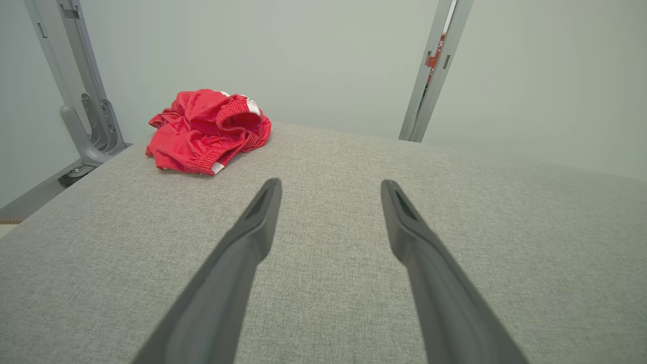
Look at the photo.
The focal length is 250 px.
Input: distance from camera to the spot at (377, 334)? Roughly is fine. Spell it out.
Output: Seven inches.
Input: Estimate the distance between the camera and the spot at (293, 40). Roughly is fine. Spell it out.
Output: Twenty-six inches.
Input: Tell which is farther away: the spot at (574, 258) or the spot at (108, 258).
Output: The spot at (574, 258).
